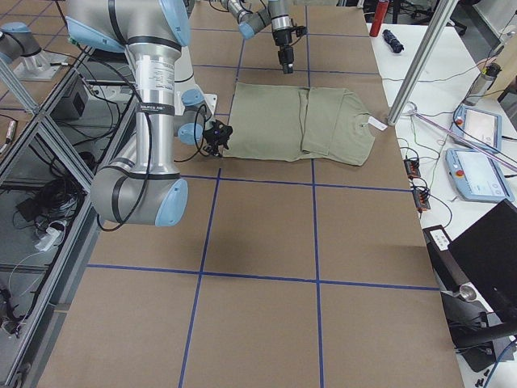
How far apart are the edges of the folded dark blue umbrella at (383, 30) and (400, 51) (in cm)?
24.8
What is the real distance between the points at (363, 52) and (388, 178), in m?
0.967
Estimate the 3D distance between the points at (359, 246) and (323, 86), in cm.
93.6
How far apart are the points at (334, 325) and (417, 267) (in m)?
0.364
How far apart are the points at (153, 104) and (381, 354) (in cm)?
92.7
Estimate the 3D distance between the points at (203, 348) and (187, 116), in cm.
73.5
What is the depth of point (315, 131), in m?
1.408
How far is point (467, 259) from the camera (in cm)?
94.5
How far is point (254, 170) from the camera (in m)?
1.276
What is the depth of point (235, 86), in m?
1.606
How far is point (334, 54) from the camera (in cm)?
179.5
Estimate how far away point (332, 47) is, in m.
1.854
